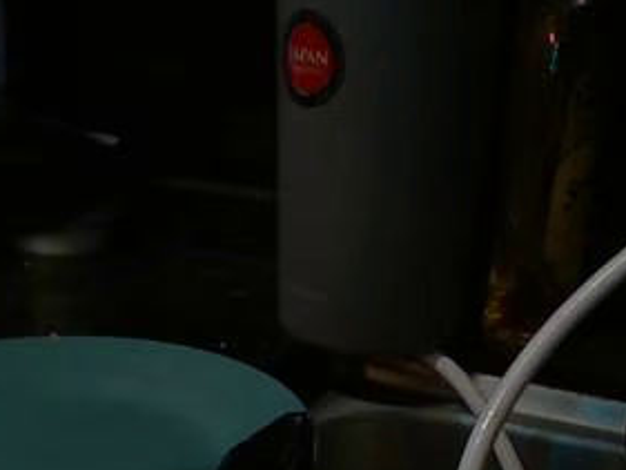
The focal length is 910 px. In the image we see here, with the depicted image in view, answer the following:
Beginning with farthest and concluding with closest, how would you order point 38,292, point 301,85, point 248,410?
point 38,292 → point 301,85 → point 248,410

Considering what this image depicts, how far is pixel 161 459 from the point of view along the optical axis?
368mm

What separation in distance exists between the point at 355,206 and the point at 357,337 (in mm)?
74

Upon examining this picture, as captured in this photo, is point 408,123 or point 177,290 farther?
point 177,290

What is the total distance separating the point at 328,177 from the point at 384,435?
0.142 m

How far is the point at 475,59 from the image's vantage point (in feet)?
1.497

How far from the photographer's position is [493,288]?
509 millimetres

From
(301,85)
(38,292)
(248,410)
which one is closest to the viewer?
(248,410)

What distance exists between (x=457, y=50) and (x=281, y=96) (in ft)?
0.318

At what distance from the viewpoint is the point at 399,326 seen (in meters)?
0.485

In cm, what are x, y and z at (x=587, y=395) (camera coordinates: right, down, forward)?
(14.9, 8.7, 47.0)

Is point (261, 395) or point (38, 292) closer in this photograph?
point (261, 395)

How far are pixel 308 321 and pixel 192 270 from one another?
0.485 feet

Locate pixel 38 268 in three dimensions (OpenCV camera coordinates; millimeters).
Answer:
(-181, 24, 616)

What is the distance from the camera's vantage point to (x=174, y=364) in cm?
42.7

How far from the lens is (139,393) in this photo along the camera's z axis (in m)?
0.417

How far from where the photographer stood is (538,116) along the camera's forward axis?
480 millimetres

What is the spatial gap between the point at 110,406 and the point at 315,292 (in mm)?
130

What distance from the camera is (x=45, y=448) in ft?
1.238

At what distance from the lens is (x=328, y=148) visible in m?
0.464

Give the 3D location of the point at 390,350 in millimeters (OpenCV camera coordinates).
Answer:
(43, 64, 488)

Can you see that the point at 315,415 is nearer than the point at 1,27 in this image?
Yes

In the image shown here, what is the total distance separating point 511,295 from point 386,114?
13.3 cm
